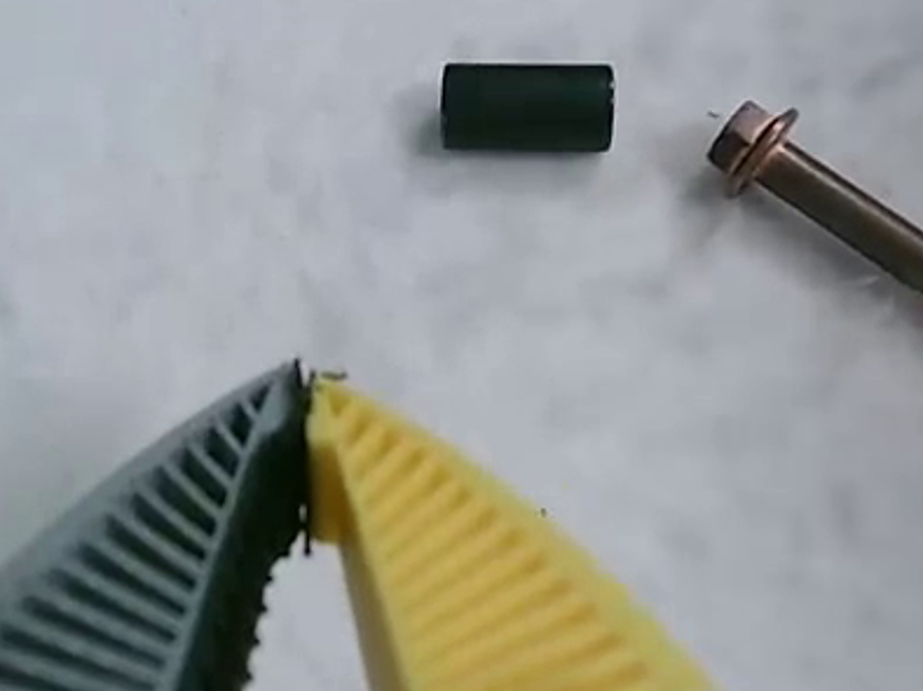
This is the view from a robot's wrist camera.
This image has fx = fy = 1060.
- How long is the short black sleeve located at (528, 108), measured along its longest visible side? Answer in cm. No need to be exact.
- 3 cm
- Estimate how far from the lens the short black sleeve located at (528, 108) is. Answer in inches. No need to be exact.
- 8 in
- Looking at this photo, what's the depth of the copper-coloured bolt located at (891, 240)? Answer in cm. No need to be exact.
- 19 cm
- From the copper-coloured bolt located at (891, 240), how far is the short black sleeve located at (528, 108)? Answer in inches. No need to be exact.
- 3 in
